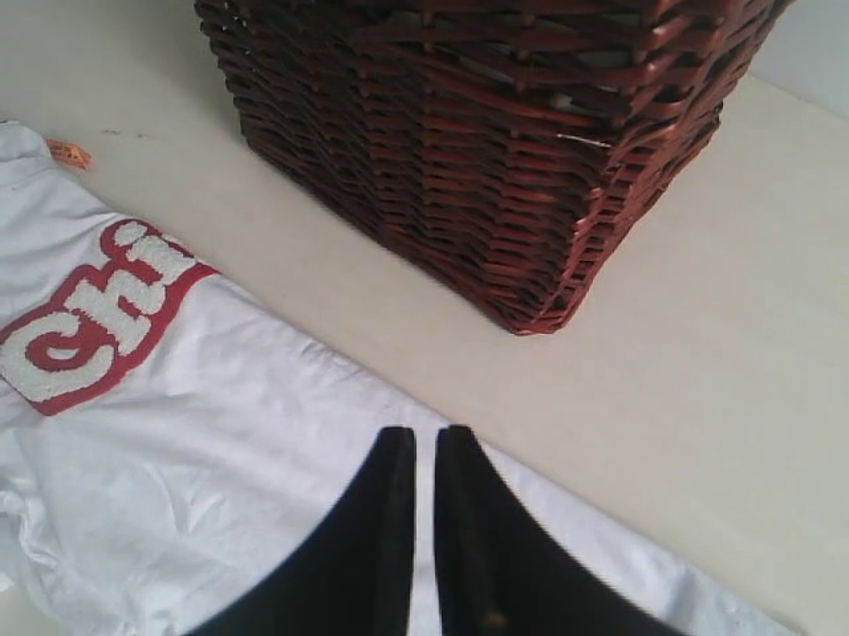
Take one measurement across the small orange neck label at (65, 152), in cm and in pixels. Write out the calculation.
Physical size ≈ 3.4 cm
Edge pixels: (48, 145), (92, 163)
Apparent size = √((92 − 48)² + (163 − 145)²) = 48 px
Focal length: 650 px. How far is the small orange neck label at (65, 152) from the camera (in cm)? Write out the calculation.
Depth = focal length × physical size ÷ apparent size = 650 × 3.4 ÷ 48 = 46.0 cm
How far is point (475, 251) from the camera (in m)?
0.375
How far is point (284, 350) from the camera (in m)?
0.409
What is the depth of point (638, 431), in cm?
38.6
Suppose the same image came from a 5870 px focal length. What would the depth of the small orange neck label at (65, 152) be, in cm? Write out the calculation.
Depth = focal length × physical size ÷ apparent size = 5870 × 3.4 ÷ 48 = 415.8 cm
